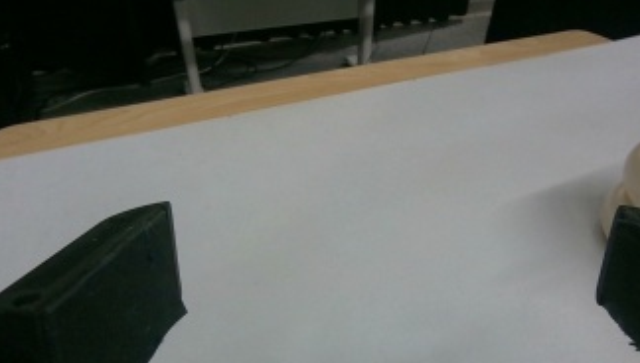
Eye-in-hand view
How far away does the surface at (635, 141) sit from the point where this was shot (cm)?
The estimated depth of the surface at (635, 141) from the camera is 36.7 centimetres.
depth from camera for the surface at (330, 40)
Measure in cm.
The surface at (330, 40) sits 238.6 centimetres from the camera.
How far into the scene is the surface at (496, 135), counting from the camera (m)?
The surface at (496, 135) is at a depth of 0.372 metres.
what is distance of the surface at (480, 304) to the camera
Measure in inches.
The range from the camera to the surface at (480, 304) is 9.0 inches.
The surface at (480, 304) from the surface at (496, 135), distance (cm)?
From the surface at (480, 304) to the surface at (496, 135) it is 19.3 centimetres.
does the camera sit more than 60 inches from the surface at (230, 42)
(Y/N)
Y
